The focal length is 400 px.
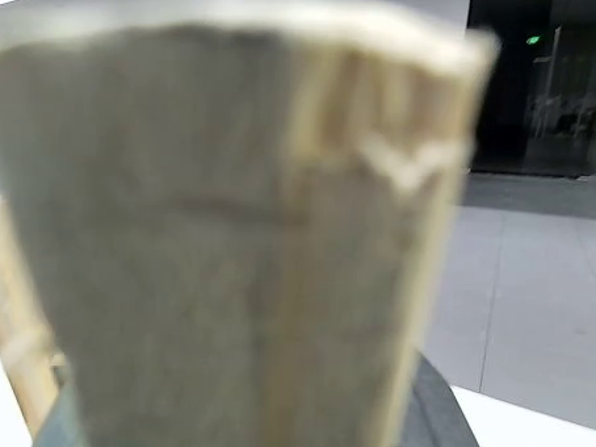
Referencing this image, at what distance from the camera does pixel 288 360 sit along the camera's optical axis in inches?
1.94

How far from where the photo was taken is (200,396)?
0.162ft

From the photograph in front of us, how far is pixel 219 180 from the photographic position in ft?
0.144

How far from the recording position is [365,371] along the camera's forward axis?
0.170ft

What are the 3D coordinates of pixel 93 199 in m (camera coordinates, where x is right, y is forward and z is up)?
(-0.023, 0.043, 0.003)

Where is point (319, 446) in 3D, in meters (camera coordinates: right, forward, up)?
(0.003, 0.053, -0.030)

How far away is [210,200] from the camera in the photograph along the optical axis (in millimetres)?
44

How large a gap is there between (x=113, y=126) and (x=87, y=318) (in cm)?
2.3

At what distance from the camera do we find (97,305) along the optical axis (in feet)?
0.150

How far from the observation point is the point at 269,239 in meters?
0.046

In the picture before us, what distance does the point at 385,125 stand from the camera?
0.150ft

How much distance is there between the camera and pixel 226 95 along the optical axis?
0.042 meters

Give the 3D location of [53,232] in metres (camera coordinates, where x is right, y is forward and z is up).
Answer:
(-0.028, 0.043, -0.001)

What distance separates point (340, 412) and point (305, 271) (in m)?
0.020

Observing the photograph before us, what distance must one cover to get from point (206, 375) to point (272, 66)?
0.037 m
